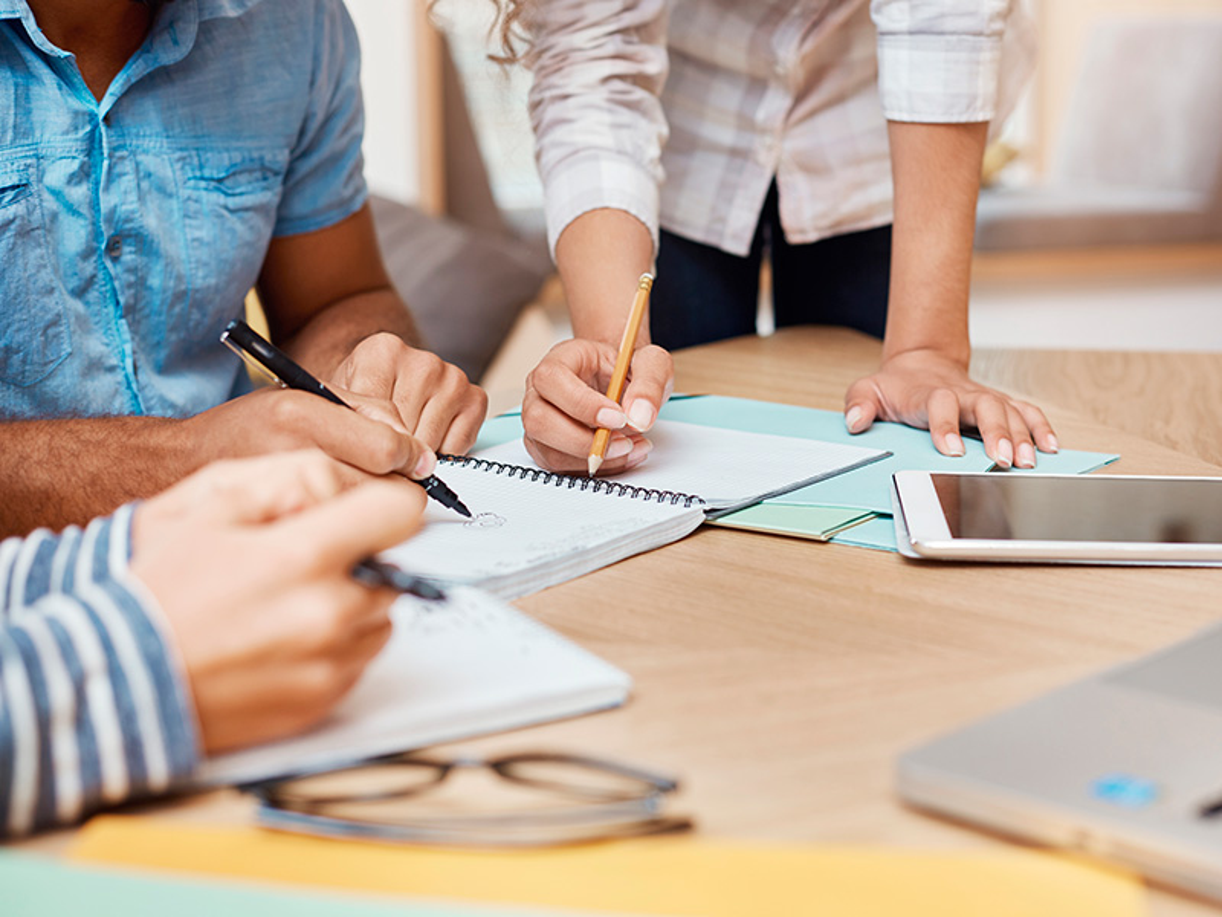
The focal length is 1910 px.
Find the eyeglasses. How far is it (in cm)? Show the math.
Position in the image: (481, 812)
Edges: (243, 787), (686, 818)
Span in the image = √((686 − 243)² + (818 − 787)²) = 444 px
True span ≈ 14.5 cm
Distance from the camera = focal length × true span / span in the image = 1910 × 14.5 / 444 = 62.4 cm
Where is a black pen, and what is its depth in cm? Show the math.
Position in the image: (306, 381)
Edges: (229, 326), (468, 512)
Span in the image = √((468 − 229)² + (512 − 326)²) = 303 px
True span ≈ 14.0 cm
Distance from the camera = focal length × true span / span in the image = 1910 × 14.0 / 303 = 88.3 cm
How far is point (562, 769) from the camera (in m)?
0.638
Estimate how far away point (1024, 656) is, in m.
0.722
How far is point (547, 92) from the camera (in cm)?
118.8
